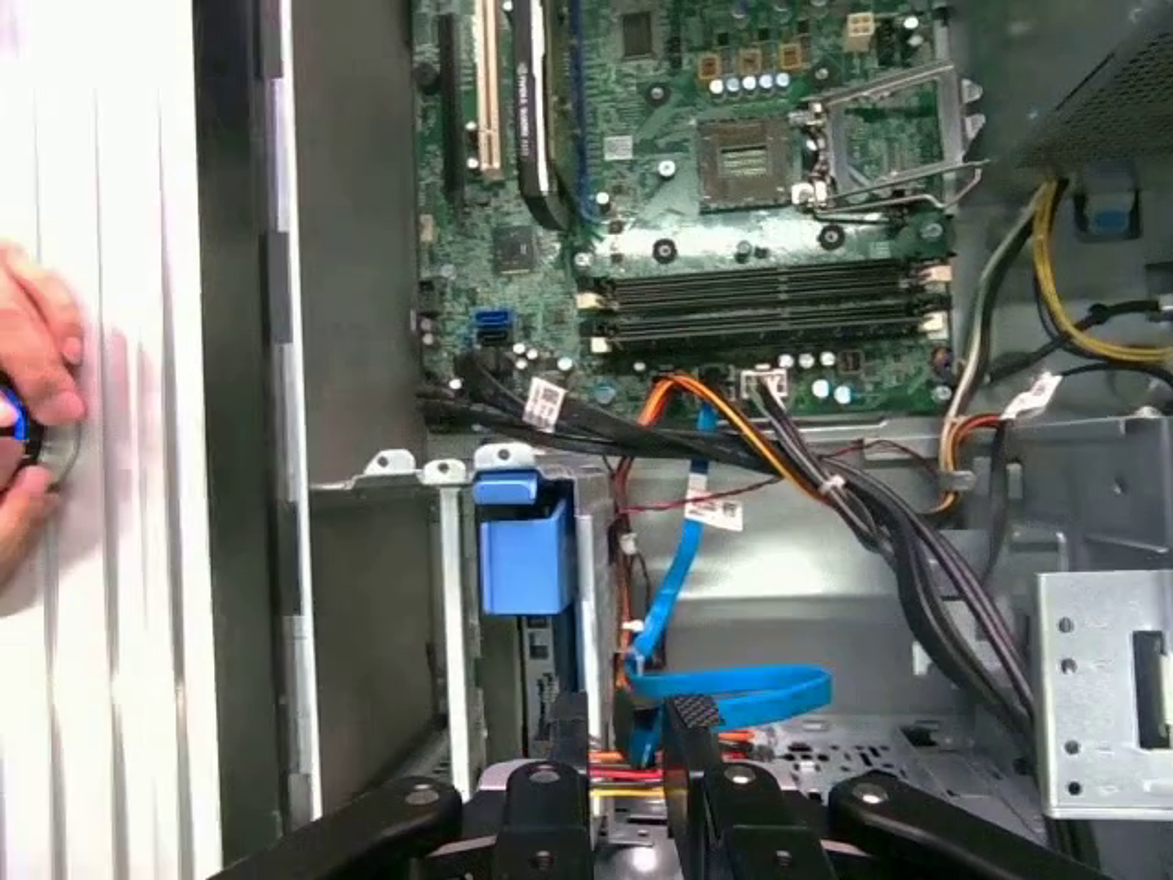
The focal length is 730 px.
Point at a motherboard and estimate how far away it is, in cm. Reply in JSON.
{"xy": [710, 191], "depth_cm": 33.6}
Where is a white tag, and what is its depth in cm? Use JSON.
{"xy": [543, 404], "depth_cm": 27.6}
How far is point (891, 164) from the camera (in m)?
0.324
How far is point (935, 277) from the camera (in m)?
0.304
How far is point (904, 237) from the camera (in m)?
0.324
